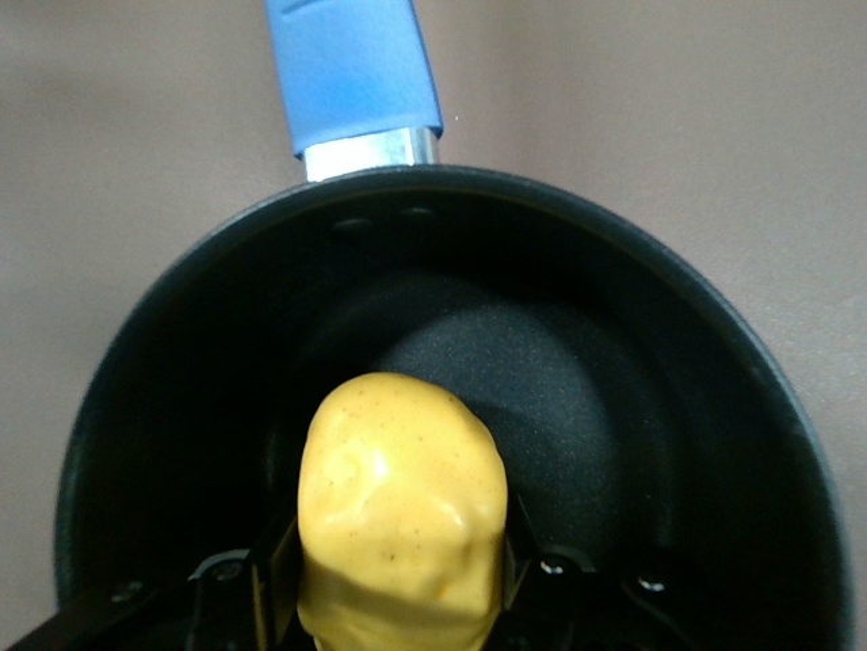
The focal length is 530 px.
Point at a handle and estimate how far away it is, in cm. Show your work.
Pixel: (352, 68)
Edge pixels: (280, 93), (430, 68)
Size in the image = √((430 - 280)² + (93 - 68)²) = 152 px
Real size ≈ 3.6 cm
Distance from the camera = focal length × real size / size in the image = 530 × 3.6 / 152 = 12.6 cm
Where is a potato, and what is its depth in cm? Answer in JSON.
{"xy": [400, 503], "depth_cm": 12.0}
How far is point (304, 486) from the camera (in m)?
0.129
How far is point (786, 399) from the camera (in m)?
0.095
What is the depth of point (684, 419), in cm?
15.9
